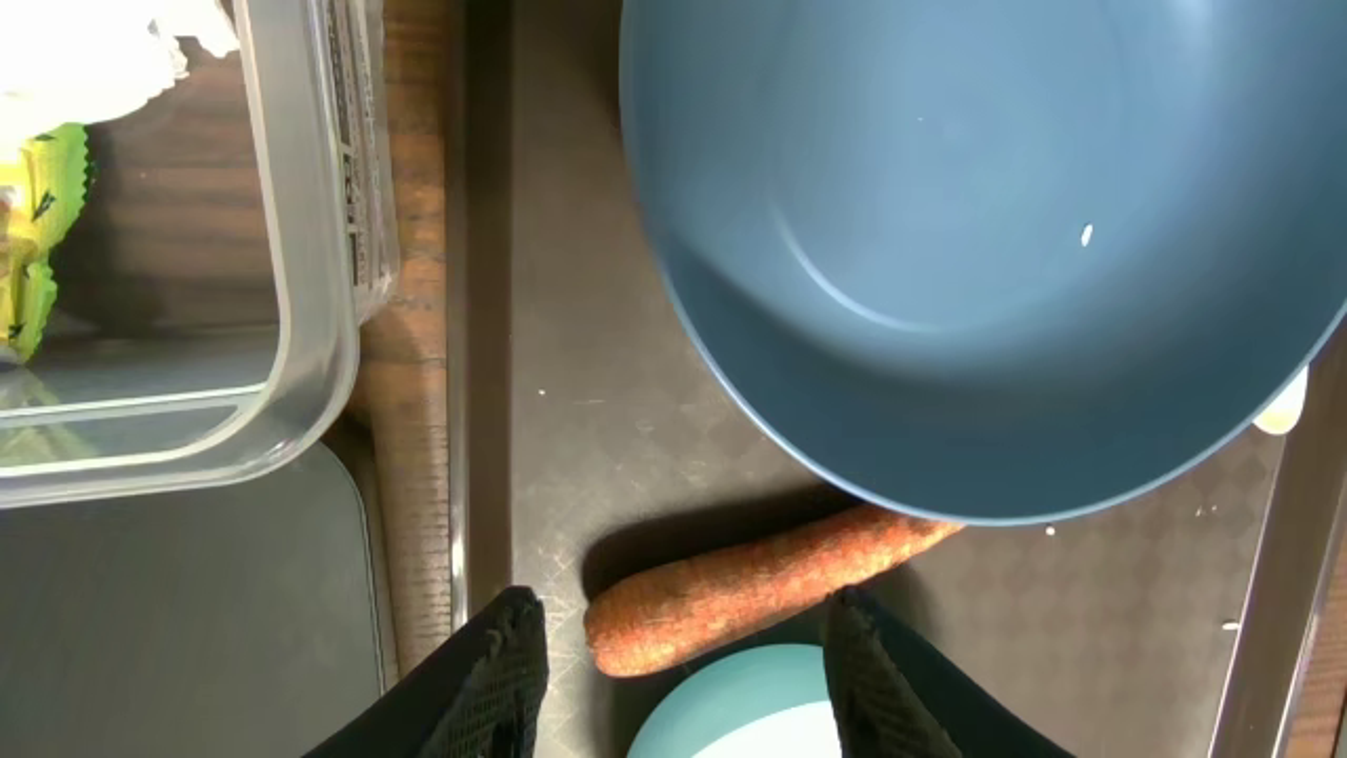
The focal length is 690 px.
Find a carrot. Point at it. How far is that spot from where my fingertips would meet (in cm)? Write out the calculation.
Where the fingertips would meet: at (671, 622), depth ≈ 9.5 cm
Carrot: at (695, 603), depth ≈ 18.4 cm
Ahead = object depth - fingertip depth = 18.4 - 9.5 = 8.9 cm
Right of the fingertips ≈ 0.6 cm
Down from the fingertips ≈ 2.6 cm
Total distance = √(ahead² + right² + down²) = √(8.9² + 0.6² + 2.6²) = 9.3 cm
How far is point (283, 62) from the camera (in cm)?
7.9
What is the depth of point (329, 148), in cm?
8.3
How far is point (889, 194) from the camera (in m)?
0.196
